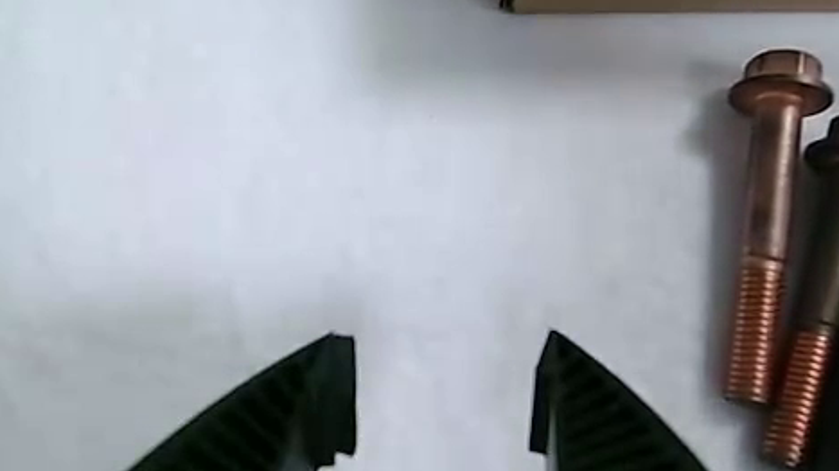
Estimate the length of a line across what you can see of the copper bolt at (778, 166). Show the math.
Actual size ≈ 6.8 cm
Opposite edges: (775, 369), (781, 51)
Apparent size = √((781 − 775)² + (369 − 51)²) = 318 px
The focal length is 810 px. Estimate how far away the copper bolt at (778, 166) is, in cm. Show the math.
Distance = focal length × actual size / apparent size = 810 × 6.8 / 318 = 17.3 cm
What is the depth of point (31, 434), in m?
0.168
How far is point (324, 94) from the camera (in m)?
0.190
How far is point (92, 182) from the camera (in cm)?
18.4
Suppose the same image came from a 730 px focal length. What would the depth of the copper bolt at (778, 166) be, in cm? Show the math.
Distance = focal length × actual size / apparent size = 730 × 6.8 / 318 = 15.6 cm
